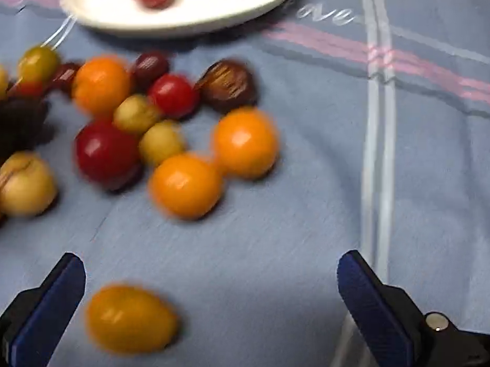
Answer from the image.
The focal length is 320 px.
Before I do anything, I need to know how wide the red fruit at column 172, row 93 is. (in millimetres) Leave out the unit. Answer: 31
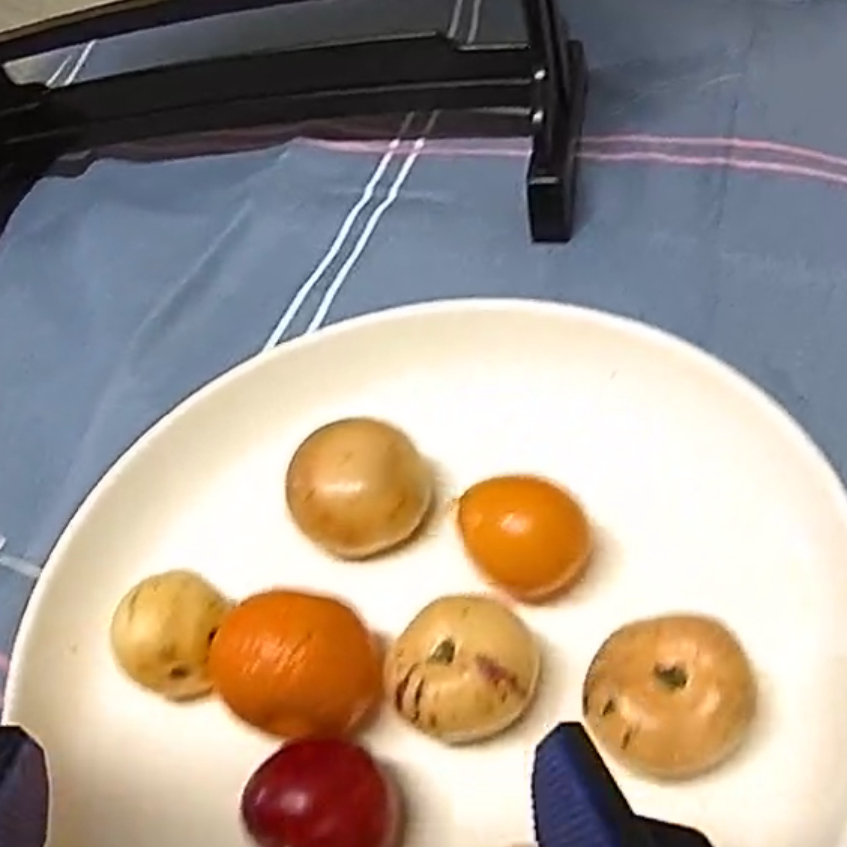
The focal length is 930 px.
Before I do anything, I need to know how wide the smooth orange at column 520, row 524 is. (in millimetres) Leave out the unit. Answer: 40
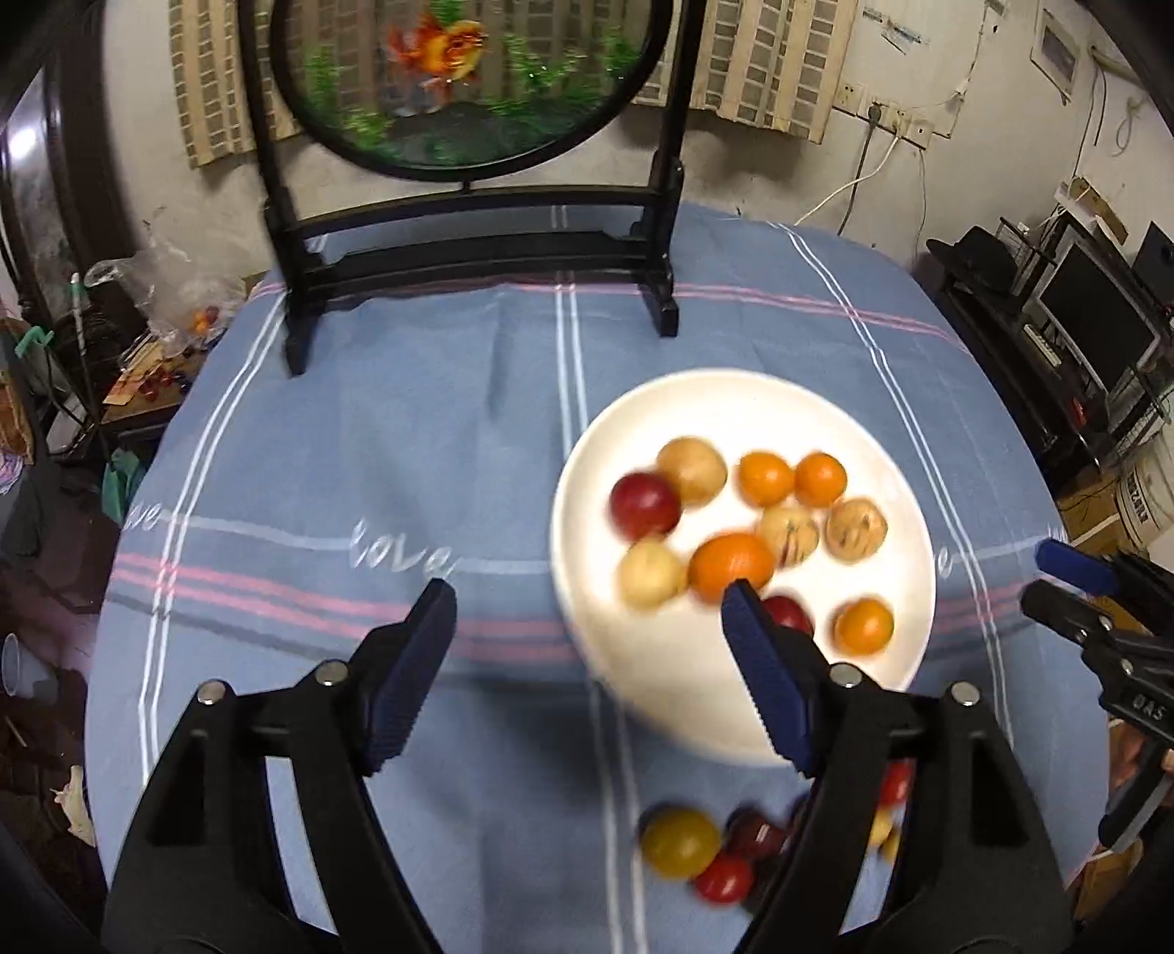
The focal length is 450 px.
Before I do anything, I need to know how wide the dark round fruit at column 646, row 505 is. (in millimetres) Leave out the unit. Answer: 38
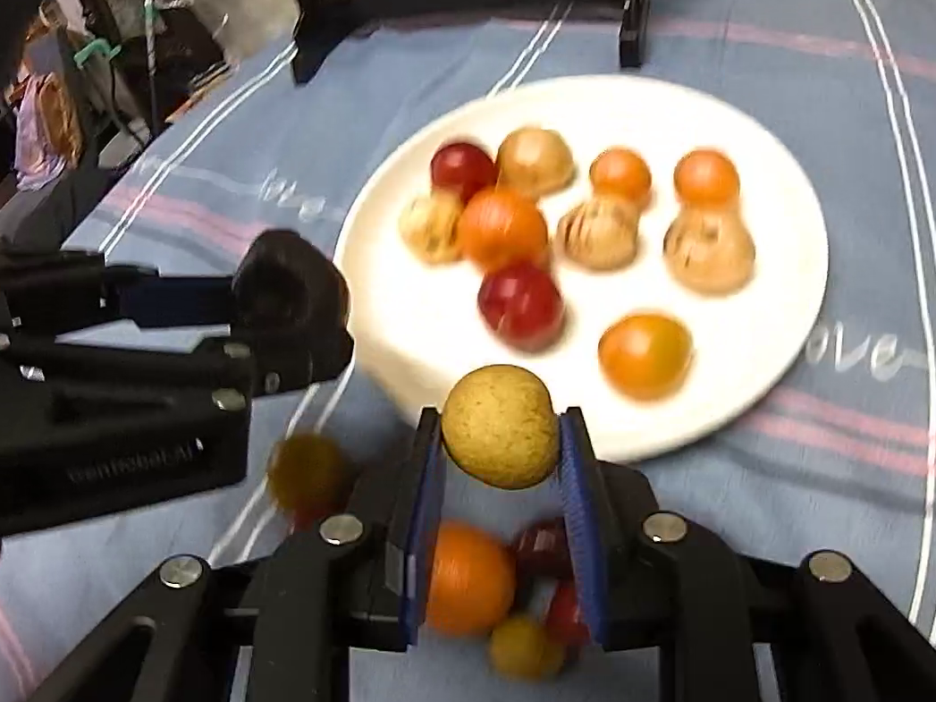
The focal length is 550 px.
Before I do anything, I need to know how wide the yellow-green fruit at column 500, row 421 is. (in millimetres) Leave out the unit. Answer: 24
